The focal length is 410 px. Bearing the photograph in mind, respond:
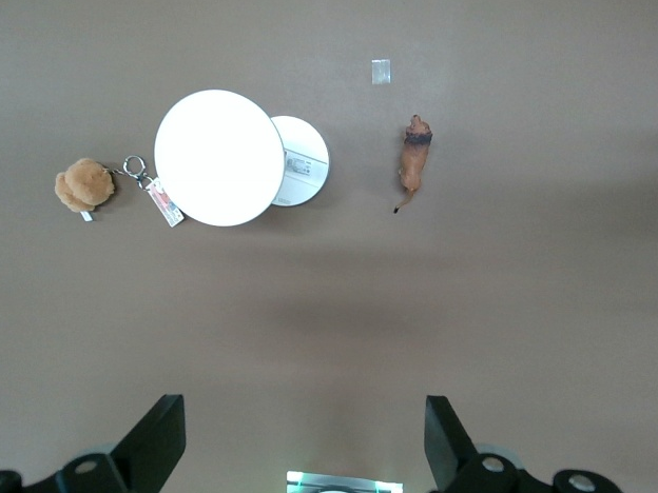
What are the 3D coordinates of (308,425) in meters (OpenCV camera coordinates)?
(-0.034, 0.292, 0.662)

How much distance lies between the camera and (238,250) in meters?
0.60

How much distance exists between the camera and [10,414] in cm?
69.5

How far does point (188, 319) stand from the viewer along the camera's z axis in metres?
0.63

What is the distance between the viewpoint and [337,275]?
603 millimetres

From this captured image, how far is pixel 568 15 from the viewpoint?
1.674 ft

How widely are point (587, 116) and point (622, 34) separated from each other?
0.10m

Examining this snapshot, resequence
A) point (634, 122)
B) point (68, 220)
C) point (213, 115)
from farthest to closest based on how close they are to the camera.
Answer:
point (68, 220) → point (634, 122) → point (213, 115)

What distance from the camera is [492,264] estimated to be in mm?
585

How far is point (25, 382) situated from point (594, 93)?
966 mm

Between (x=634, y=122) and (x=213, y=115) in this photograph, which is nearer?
(x=213, y=115)

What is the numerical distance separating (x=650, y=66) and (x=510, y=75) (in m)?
0.17

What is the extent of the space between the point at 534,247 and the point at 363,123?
0.975 ft

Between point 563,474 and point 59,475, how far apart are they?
12.6cm

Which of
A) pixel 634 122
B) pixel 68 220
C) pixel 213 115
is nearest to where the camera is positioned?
pixel 213 115

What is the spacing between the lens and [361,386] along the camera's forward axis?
64.0 centimetres

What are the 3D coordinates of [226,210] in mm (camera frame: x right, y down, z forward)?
(-92, -32, 367)

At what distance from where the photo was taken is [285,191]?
555 mm

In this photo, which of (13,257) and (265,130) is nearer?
(265,130)

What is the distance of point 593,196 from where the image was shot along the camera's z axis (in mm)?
556

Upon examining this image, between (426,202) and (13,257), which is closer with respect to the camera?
(426,202)

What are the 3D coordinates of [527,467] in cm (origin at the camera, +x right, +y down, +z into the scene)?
(32.4, 36.0, 65.3)

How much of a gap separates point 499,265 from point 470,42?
0.997ft
